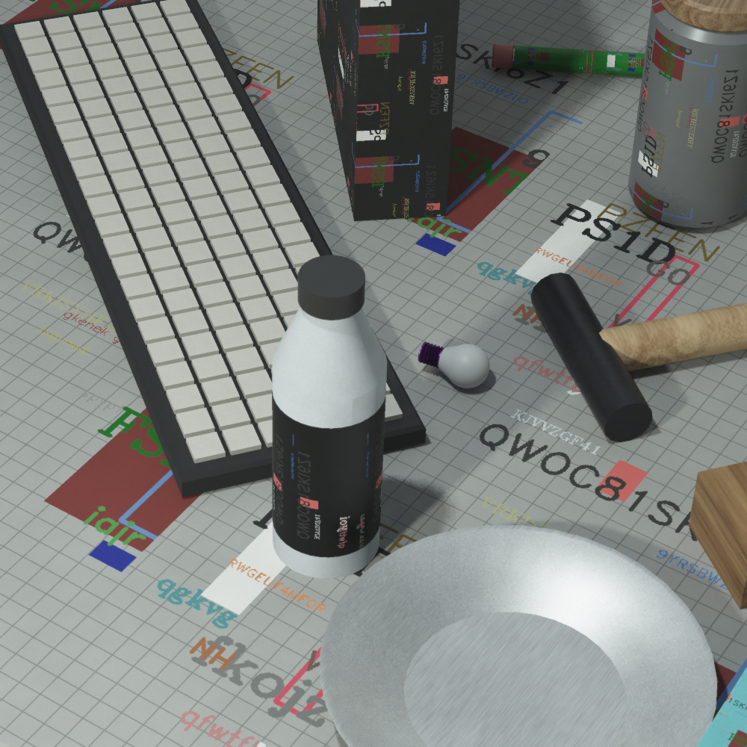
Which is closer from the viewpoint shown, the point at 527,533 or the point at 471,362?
the point at 527,533

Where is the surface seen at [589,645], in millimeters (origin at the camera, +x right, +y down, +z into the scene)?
(101, 128, 1035)

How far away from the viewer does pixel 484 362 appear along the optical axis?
45.72 inches

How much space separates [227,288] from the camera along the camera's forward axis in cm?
120.3

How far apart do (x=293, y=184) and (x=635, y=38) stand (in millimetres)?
285

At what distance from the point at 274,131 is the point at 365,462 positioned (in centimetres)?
37.4

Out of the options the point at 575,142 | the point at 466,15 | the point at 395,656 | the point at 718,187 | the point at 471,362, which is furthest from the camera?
the point at 466,15

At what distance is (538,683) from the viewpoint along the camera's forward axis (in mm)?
1017

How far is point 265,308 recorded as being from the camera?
1.19 m

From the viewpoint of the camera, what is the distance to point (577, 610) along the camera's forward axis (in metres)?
1.05

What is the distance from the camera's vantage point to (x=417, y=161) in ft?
4.12

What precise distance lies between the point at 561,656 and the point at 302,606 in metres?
0.13

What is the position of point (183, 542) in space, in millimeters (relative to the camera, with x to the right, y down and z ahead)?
(-94, 83, 1083)

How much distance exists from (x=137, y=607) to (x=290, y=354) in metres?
0.15

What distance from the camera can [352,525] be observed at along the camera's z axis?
41.25 inches

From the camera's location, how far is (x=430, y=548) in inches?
41.54

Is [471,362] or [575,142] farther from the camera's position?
[575,142]
